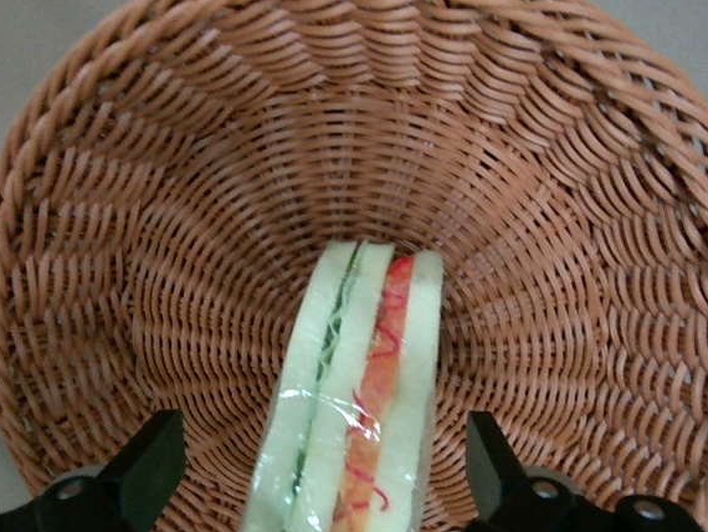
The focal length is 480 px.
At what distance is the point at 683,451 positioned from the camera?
0.575ft

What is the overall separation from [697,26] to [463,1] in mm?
107

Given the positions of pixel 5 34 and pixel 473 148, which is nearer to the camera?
pixel 473 148

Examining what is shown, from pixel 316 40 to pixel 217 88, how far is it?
0.137 feet

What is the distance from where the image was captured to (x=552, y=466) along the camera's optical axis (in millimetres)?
217

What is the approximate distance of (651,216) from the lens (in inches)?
6.38

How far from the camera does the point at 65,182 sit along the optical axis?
0.181m

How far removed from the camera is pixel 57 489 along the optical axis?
4.14 inches

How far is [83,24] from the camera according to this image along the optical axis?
0.206 meters

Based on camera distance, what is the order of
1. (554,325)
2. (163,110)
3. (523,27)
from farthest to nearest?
(554,325), (163,110), (523,27)

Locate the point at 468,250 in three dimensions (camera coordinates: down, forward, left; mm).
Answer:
(-6, 196, -47)

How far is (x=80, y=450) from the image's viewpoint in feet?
0.709

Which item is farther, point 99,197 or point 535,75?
point 99,197

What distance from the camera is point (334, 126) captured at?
188 millimetres

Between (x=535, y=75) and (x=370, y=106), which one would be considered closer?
(x=535, y=75)

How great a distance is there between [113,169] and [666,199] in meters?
0.200

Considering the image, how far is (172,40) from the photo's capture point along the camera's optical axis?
6.11 inches

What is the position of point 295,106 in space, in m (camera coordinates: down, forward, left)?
(-0.063, 0.189, 0.023)

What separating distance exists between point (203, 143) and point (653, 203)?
0.171 m

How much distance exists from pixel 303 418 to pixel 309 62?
0.406 ft

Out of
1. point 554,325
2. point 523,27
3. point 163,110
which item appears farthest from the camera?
point 554,325

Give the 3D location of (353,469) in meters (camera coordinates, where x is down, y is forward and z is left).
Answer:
(0.061, 0.145, 0.000)

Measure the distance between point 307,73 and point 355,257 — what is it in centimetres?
7.0
